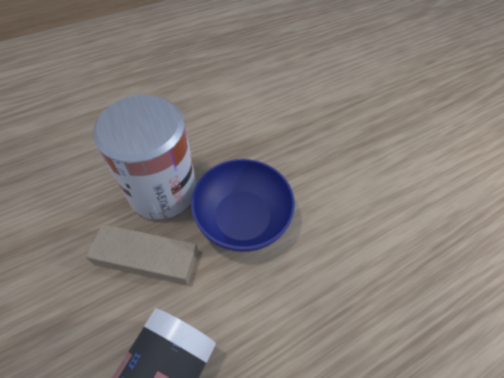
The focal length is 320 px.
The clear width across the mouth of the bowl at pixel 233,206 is 96 mm.
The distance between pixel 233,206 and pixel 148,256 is 100 mm.
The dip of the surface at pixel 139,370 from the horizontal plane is 15°.
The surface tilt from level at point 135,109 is 0°.
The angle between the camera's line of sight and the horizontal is 58°.
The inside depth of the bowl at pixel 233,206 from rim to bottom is 31 mm.
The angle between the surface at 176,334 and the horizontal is 6°.
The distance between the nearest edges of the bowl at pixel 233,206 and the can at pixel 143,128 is 6 mm.
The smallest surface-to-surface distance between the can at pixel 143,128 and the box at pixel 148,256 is 21 mm.
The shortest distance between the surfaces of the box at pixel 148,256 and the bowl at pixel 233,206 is 11 mm.
